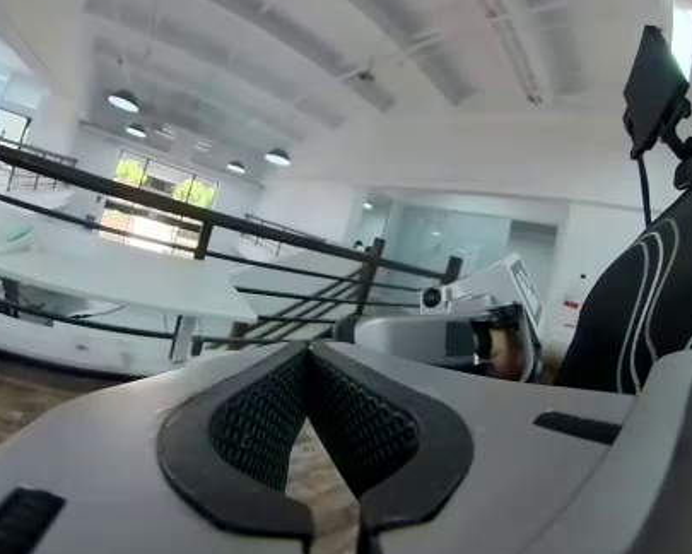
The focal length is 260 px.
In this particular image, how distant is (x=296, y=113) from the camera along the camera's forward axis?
15.236 ft

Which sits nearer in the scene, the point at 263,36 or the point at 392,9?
the point at 392,9

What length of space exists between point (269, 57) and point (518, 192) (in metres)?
4.202

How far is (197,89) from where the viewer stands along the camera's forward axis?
12.743 ft

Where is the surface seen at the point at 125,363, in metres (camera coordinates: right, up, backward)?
(-1.086, -0.507, -1.046)

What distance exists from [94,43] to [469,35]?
644.7 cm

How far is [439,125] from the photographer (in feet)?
11.448

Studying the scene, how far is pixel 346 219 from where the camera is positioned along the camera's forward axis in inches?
196.37

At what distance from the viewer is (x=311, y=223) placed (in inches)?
221.75

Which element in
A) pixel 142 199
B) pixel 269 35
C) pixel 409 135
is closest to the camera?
pixel 142 199

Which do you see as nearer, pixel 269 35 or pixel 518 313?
pixel 518 313

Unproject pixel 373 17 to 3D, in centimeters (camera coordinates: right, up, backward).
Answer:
(42.3, 267.4, -190.8)

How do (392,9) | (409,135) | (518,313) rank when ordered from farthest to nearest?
(409,135)
(392,9)
(518,313)

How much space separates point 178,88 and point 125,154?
267.7 centimetres

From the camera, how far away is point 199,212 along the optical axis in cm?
110.5

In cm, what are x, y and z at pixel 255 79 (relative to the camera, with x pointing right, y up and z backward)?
(-156.5, 356.3, -360.5)

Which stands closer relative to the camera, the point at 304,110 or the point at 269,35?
the point at 269,35

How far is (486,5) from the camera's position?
57.13 inches

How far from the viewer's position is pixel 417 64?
248.4cm

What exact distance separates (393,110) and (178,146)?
5.479 meters

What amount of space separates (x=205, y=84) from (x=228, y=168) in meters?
2.565

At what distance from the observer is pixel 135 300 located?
0.556m

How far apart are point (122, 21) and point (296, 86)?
11.011ft
